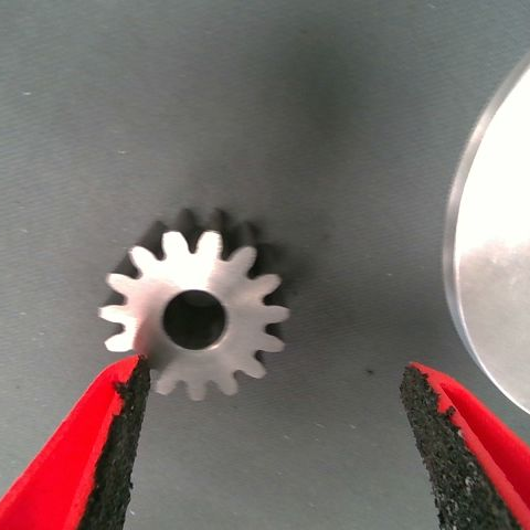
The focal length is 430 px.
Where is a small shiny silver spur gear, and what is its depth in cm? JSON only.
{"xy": [193, 314], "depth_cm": 10.6}
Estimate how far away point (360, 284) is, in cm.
12.0
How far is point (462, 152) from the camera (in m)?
0.109
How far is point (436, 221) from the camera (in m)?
0.114
